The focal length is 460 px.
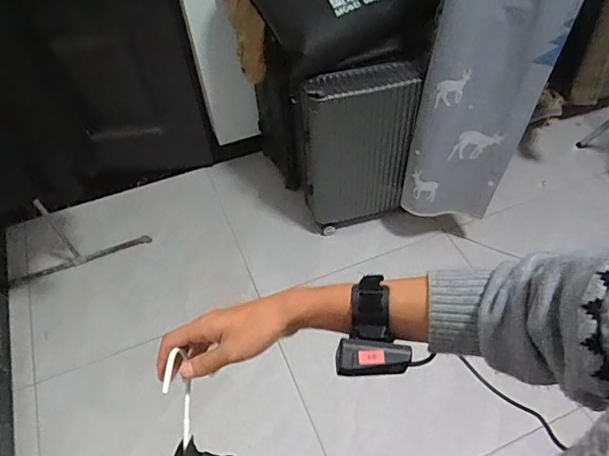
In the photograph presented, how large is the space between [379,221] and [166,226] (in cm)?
89.0

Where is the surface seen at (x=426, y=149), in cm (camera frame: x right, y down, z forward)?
(41.2, -26.2, 156.3)

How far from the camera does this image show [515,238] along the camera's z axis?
5.833 feet

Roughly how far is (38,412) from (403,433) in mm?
1142

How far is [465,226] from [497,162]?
0.344 m

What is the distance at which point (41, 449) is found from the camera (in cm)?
135.8

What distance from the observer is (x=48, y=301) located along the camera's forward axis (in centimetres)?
174.0

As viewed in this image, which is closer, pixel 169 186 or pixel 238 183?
pixel 169 186

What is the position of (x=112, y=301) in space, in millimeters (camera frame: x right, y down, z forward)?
(-769, 300, 1867)

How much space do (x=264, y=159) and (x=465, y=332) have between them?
72.60 inches

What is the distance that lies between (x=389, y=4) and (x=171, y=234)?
1211mm

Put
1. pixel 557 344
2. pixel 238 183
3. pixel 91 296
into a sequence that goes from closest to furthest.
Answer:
pixel 557 344
pixel 91 296
pixel 238 183

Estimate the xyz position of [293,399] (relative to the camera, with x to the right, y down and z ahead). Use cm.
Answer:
(-3.5, 53.8, 140.7)

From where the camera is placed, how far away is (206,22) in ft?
5.849

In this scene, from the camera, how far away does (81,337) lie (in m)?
1.764

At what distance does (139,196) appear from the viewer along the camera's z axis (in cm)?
194.5

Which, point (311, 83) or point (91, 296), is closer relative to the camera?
point (311, 83)

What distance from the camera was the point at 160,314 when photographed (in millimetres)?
1934

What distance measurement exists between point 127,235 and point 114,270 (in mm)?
150

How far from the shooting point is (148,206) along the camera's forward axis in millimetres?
1955

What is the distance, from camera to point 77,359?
172.1 cm

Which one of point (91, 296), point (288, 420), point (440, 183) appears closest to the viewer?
point (288, 420)

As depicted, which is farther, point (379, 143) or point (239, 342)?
point (379, 143)
